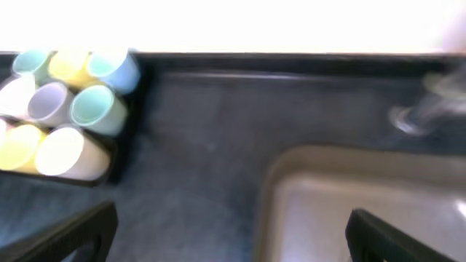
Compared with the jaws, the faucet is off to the right.
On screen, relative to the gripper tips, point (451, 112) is higher.
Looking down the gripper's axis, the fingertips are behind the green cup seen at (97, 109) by 316mm.
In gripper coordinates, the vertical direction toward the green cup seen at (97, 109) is down.
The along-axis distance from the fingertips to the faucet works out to 225mm.
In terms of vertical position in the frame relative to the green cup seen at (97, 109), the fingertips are further down.
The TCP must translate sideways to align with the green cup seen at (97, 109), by 246mm left.
